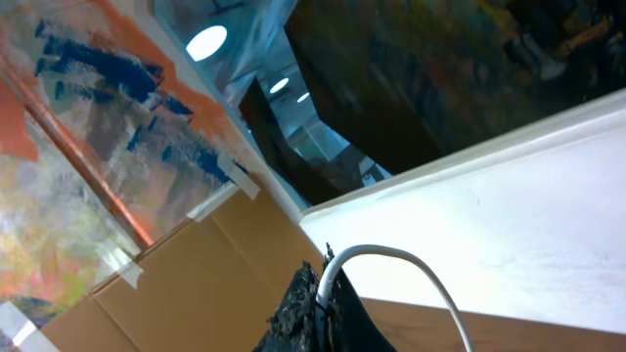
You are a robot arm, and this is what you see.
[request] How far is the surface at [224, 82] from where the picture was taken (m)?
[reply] That's 1.191m.
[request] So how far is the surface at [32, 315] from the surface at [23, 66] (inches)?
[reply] 27.5in or so.
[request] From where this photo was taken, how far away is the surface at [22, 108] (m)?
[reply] It's roughly 0.896m from the lens.
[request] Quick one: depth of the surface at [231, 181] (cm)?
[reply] The camera is 111.1cm from the surface at [231, 181].
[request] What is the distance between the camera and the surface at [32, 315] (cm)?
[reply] Close to 79.7cm.
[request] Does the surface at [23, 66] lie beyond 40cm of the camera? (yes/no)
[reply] yes
